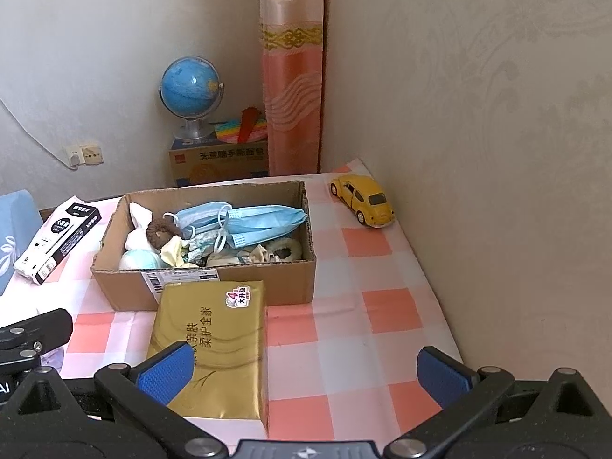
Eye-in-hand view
[INFO] estimated 3D distance, the cardboard box seen at (288,281) to the brown fuzzy hair scrunchie seen at (159,233): 7 inches
[INFO] the yellow toy car seen at (364,195) grip opening: 2 inches
[INFO] further back: the cardboard box seen at (288,281) or the yellow toy car seen at (364,195): The yellow toy car
